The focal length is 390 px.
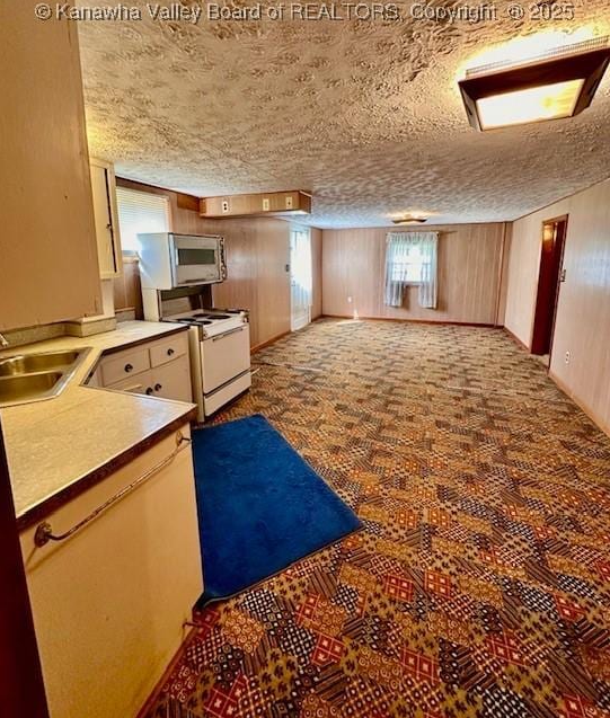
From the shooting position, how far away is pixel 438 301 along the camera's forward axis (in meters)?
8.21

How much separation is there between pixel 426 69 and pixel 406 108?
42 centimetres

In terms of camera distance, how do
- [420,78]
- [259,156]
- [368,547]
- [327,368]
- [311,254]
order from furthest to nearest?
[311,254] > [327,368] > [259,156] > [368,547] > [420,78]

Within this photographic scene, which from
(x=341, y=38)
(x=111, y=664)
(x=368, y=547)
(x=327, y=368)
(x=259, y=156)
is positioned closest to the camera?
(x=111, y=664)

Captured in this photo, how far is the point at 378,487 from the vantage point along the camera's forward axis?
251 centimetres

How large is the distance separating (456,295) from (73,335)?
7.22 meters

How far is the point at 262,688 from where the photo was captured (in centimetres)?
134

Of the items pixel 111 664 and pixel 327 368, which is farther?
pixel 327 368

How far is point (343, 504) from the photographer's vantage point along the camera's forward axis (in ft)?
7.65

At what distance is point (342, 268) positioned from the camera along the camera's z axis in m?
8.93

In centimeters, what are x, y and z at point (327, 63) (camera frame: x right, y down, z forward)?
(9, -114, 151)

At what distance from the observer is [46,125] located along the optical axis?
0.67m

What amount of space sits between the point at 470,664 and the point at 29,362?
8.65 ft

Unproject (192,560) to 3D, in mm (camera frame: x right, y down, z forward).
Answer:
(-436, 781, 1506)

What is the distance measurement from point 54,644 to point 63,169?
3.53 feet

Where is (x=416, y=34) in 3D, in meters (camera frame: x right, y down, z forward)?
(0.38, -1.10, 1.31)

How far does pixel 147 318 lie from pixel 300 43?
276 cm

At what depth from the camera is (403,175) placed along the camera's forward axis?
135 inches

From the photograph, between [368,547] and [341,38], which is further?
[368,547]

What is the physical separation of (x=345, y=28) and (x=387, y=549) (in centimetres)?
218

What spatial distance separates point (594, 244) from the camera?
3.60 meters

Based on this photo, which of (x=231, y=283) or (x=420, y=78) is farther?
(x=231, y=283)

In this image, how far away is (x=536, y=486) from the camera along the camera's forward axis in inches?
98.5
